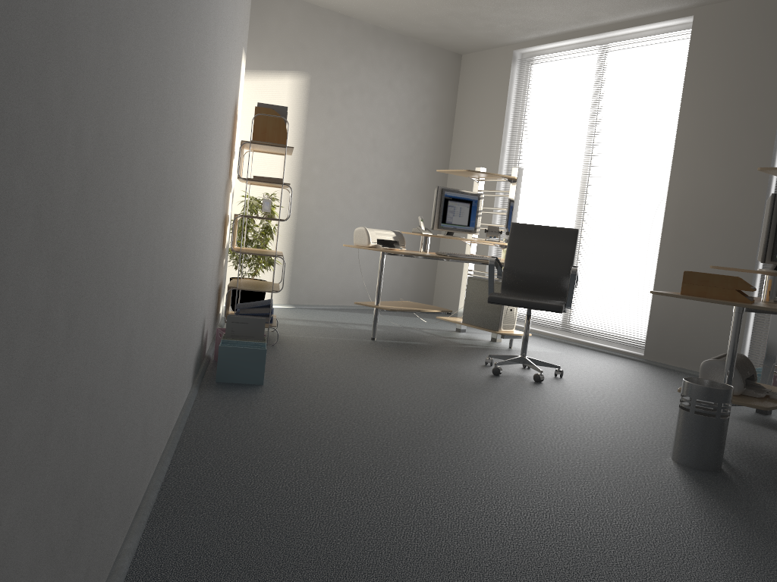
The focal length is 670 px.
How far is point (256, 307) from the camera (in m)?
4.873
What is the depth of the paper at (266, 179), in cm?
495.0
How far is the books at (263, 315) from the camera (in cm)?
493.0
